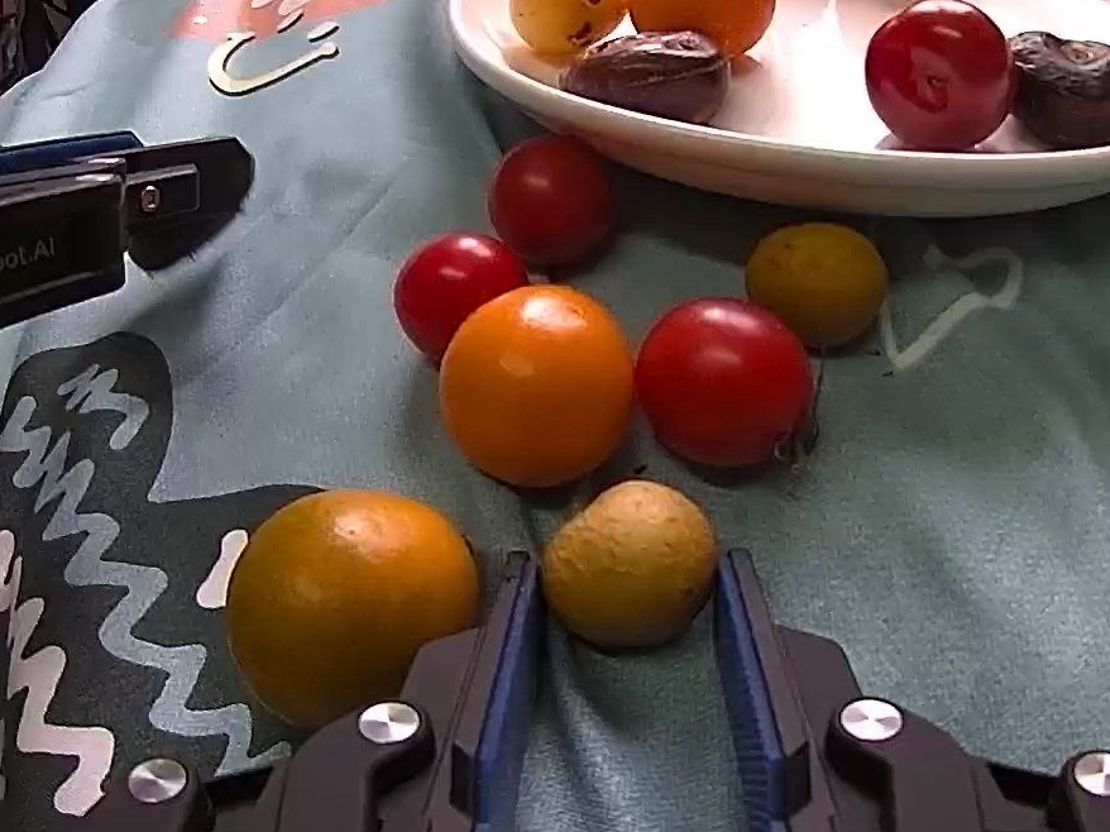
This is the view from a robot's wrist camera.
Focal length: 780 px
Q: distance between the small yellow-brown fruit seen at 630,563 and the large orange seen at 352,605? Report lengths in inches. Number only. 1.6
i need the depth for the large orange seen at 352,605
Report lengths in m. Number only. 0.100
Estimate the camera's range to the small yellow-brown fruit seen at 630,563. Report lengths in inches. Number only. 4.3
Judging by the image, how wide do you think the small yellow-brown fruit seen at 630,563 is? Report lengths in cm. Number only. 2.7
